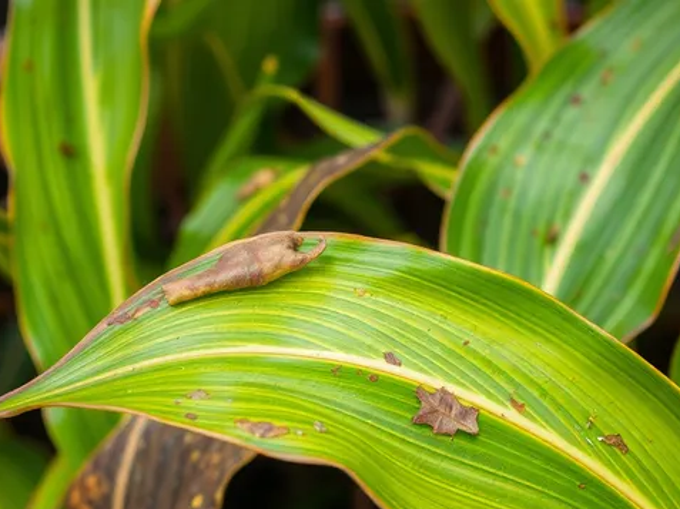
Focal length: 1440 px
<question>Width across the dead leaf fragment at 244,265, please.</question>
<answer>1.1 centimeters</answer>
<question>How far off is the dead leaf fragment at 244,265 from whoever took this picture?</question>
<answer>33.5 centimeters</answer>
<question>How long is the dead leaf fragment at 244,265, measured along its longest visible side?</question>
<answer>3.9 centimeters</answer>
